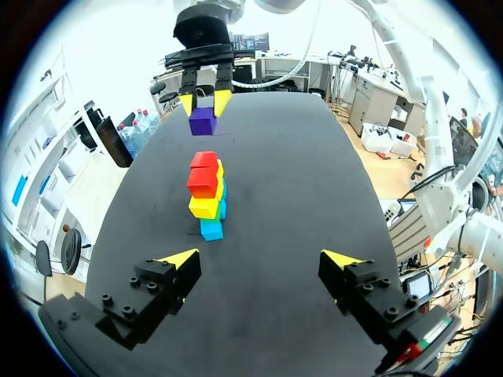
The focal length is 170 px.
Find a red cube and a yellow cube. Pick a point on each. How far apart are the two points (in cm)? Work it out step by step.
Red cube: pixel (203, 181), depth ~ 19.5 cm
Yellow cube: pixel (203, 208), depth ~ 20.6 cm
Gap across the image ~ 3.5 cm
Depth gap = 20.6 - 19.5 = 1.1 cm
Straight-line distance = sqrt(gap across the image**2 + depth gap**2) = sqrt(3.5**2 + 1.1**2) = 3.7 cm
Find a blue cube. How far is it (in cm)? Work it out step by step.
Pixel: (212, 231)
Edges: (200, 230), (222, 230)
Span in pixels = 222 - 200 = 22 px
Physical span ~ 3.5 cm
Depth = focal length * physical span / span in pixels = 170 * 3.5 / 22 = 27.0 cm
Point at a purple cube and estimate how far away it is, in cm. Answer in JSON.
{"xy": [201, 121], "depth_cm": 19.0}
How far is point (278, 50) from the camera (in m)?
1.89
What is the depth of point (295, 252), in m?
0.25
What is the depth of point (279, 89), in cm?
213.9
